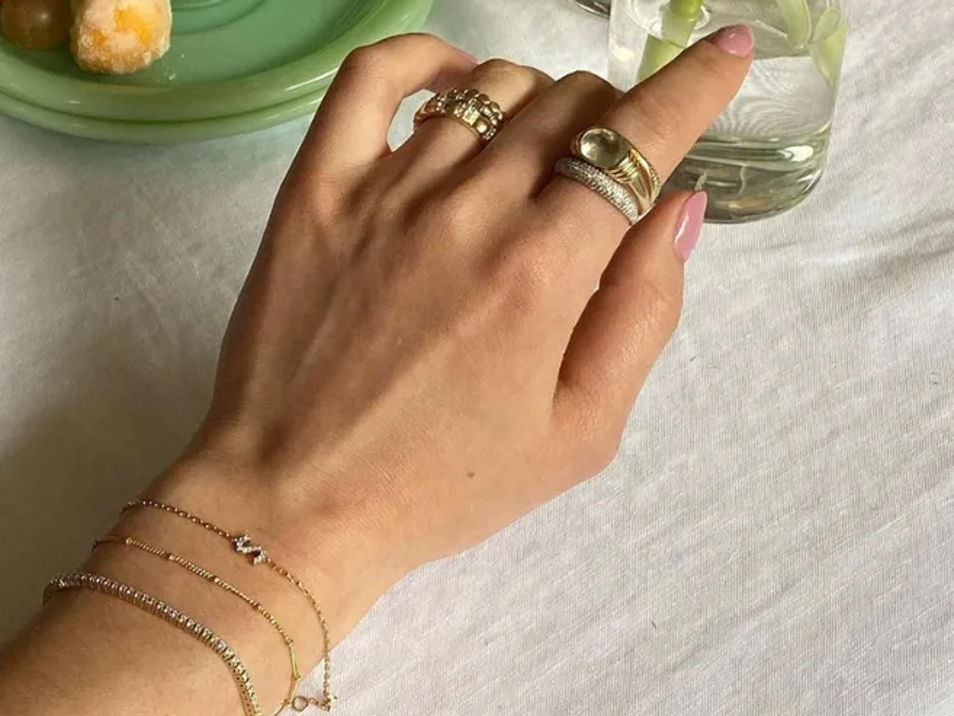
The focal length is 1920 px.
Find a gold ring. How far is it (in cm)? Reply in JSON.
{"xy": [465, 112], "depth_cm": 45.7}
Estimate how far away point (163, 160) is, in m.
0.526
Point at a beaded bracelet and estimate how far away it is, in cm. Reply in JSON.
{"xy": [260, 561], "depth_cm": 39.8}
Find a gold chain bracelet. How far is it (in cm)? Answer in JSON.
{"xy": [186, 628], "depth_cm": 38.6}
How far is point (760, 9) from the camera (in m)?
0.485
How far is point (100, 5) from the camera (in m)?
0.519
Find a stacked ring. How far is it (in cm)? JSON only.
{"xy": [613, 172], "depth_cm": 43.3}
